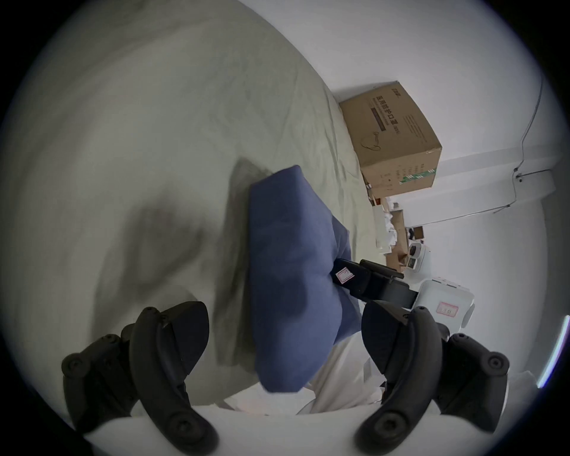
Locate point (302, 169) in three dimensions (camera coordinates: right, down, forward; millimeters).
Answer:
(27, -94, 255)

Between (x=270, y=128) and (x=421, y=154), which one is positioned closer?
(x=270, y=128)

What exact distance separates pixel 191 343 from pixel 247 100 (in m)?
0.252

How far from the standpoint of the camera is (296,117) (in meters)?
0.278

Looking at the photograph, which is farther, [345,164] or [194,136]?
[345,164]

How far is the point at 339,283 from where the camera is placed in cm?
21.5

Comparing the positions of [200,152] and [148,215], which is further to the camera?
[200,152]

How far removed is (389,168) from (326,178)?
72.3 cm

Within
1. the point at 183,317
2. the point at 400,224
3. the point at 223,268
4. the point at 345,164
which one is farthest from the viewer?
the point at 400,224

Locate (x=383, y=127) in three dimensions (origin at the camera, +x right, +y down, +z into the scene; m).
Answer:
(0.562, -0.583, 0.752)

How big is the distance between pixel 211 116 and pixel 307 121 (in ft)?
0.831

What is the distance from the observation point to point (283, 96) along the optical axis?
0.259m

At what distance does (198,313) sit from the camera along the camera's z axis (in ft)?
0.262

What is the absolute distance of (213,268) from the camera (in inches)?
4.63

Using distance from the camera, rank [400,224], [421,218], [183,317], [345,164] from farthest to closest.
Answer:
1. [421,218]
2. [400,224]
3. [345,164]
4. [183,317]

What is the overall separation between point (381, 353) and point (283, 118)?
30.7 cm

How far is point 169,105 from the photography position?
0.095m

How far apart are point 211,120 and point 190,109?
24 mm

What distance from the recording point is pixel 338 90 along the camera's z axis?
0.852 meters

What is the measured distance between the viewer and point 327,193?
0.315 meters

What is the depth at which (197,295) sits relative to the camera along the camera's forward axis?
10.3 cm

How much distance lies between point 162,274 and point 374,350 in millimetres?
136

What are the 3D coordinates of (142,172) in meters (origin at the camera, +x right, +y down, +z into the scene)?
(-0.095, -0.037, 0.082)
